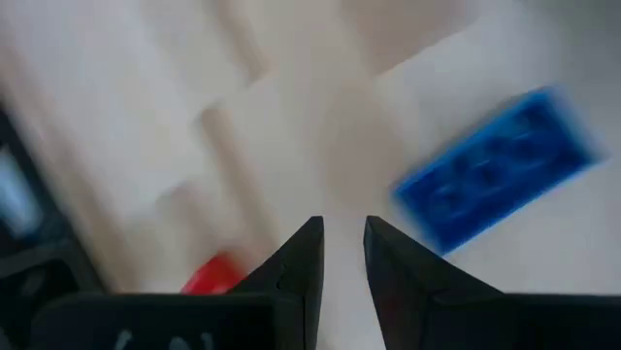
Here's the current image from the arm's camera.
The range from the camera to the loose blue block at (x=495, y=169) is 127 millimetres.
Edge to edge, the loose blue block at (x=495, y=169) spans 36 millimetres.
